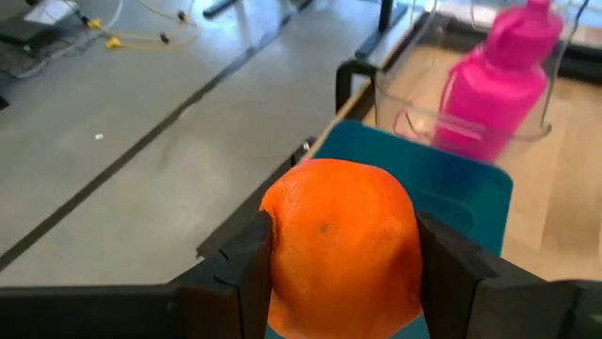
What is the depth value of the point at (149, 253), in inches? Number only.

48.7

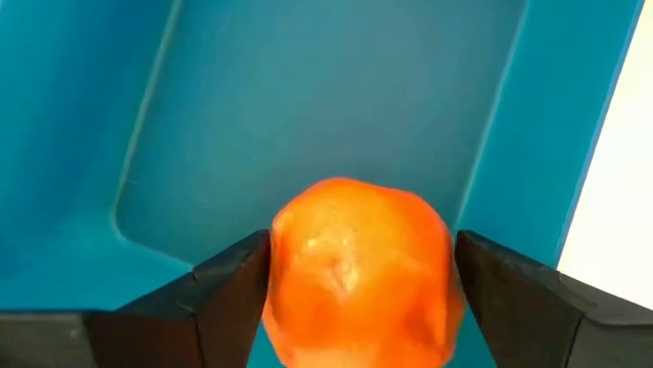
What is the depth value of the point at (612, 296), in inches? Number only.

2.5

